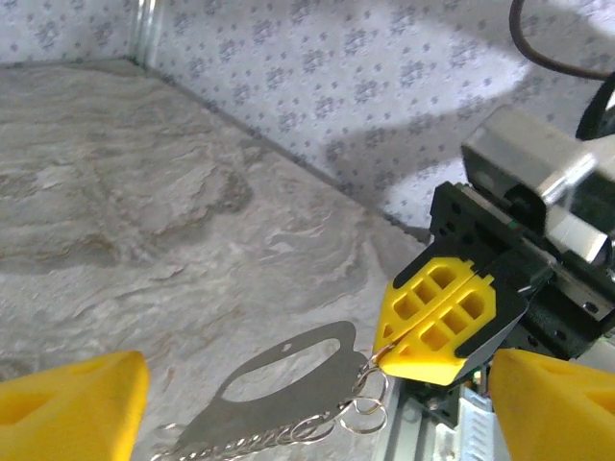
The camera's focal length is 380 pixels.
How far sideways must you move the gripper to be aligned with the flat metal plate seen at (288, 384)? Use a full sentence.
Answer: The left/right gap between the gripper fingers and the flat metal plate seen at (288, 384) measures 0.027 m left.
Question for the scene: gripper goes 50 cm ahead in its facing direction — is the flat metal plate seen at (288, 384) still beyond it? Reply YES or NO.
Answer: NO
